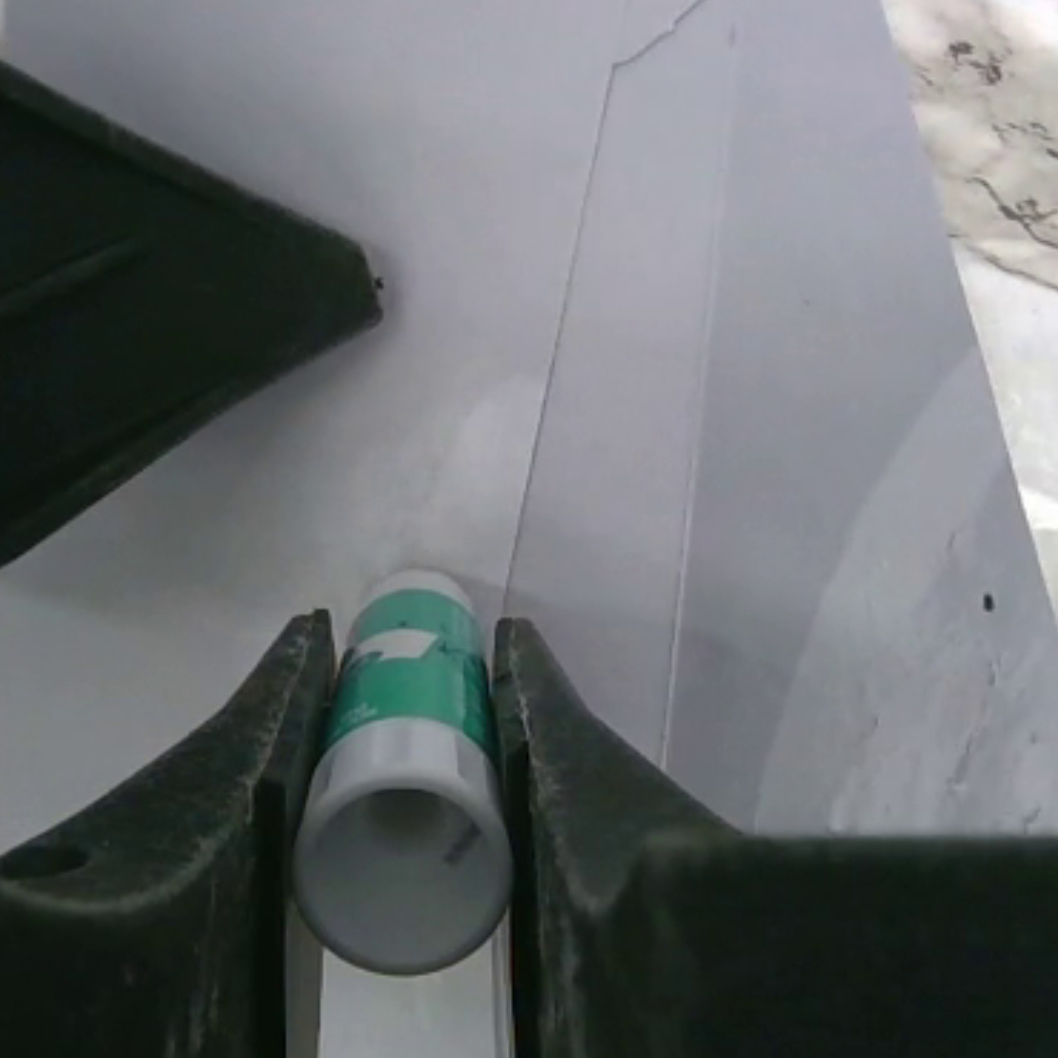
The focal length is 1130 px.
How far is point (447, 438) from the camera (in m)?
0.172
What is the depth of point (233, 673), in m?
0.179
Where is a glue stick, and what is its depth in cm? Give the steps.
Pixel: (401, 864)
Edges: (315, 773), (496, 773)
Size in pixels = 496 - 315 = 181 px
Actual size ≈ 1.7 cm
Depth = focal length · actual size / size in pixels = 1130 · 1.7 / 181 = 10.6 cm
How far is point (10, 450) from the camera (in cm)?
12.9
